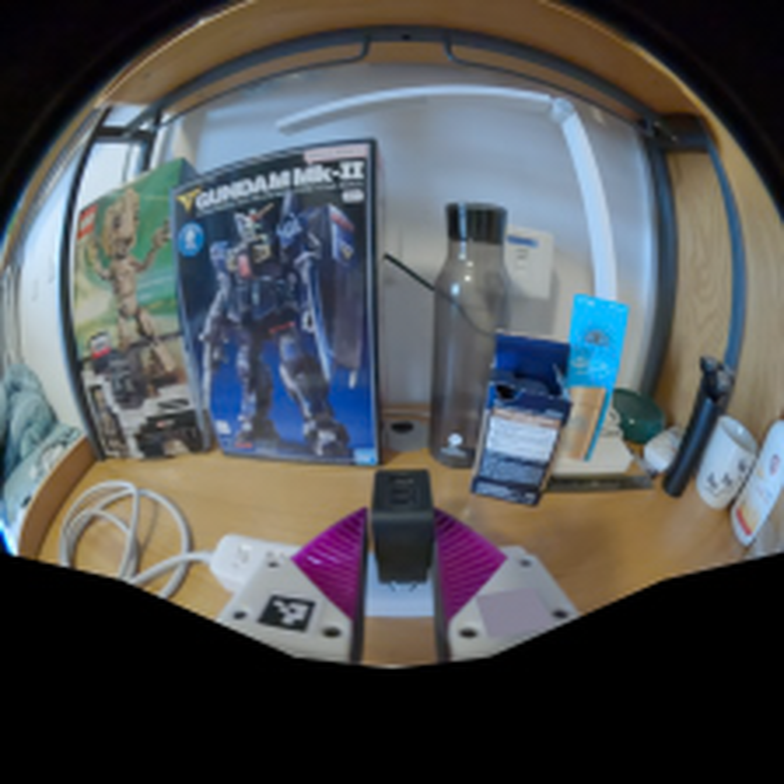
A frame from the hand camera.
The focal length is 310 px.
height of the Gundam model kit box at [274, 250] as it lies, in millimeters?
291
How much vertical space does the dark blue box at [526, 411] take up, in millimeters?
139
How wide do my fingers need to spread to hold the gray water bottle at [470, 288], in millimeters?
48
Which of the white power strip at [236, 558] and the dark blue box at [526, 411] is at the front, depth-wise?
white power strip
